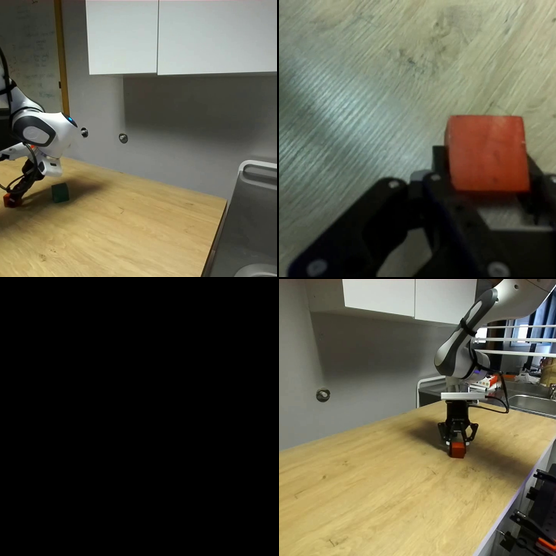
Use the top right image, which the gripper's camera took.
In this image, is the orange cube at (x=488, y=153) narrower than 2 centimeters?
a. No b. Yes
a
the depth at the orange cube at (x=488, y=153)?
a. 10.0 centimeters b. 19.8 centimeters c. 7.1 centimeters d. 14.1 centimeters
d
